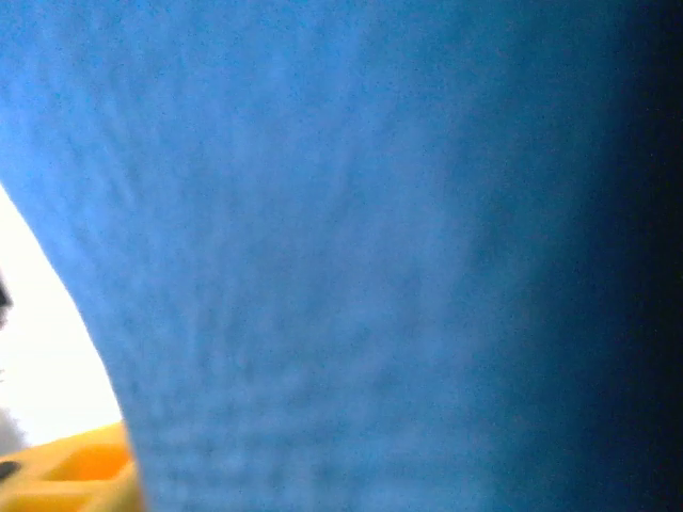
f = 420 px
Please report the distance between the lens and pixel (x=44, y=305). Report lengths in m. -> From the viewpoint of this photo, pixel (x=44, y=305) is 0.243 m away.
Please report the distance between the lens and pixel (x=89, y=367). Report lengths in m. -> From the viewpoint of this photo, pixel (x=89, y=367) is 0.234 m away.
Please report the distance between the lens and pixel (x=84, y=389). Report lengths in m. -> From the viewpoint of this photo, pixel (x=84, y=389) is 0.246 m away.
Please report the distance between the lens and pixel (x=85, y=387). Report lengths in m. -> From the viewpoint of this photo, pixel (x=85, y=387) is 0.244 m away.
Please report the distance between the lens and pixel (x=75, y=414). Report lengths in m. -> From the viewpoint of this photo, pixel (x=75, y=414) is 0.263 m away.
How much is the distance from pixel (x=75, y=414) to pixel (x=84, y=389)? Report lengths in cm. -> The distance from pixel (x=75, y=414) to pixel (x=84, y=389) is 3.2 cm.
